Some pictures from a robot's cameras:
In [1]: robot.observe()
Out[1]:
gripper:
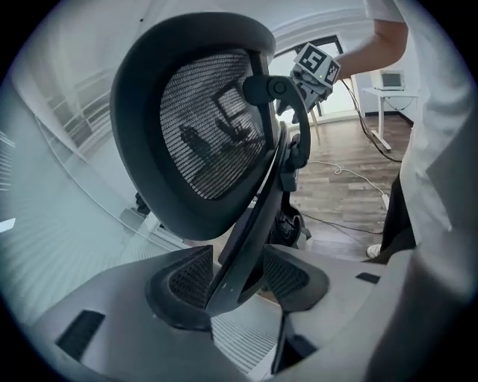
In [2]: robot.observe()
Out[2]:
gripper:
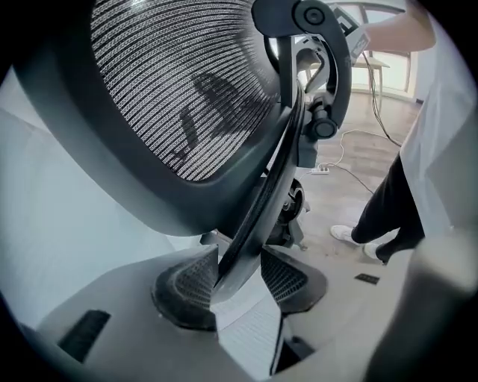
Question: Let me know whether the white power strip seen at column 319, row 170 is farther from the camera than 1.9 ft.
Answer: yes

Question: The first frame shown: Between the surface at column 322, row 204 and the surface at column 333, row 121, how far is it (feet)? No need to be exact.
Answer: 7

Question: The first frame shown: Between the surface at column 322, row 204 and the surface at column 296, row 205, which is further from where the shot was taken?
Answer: surface at column 296, row 205

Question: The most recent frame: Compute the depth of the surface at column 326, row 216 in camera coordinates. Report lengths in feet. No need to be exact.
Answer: 3

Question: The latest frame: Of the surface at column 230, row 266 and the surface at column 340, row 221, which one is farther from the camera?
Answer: surface at column 340, row 221

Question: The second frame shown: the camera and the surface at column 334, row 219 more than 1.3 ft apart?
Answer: yes

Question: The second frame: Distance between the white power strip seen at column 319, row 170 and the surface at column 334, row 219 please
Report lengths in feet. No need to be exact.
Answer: 2

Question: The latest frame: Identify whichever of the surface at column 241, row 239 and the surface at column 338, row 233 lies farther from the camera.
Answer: surface at column 338, row 233

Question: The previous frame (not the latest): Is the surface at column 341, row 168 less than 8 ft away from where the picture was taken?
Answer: yes

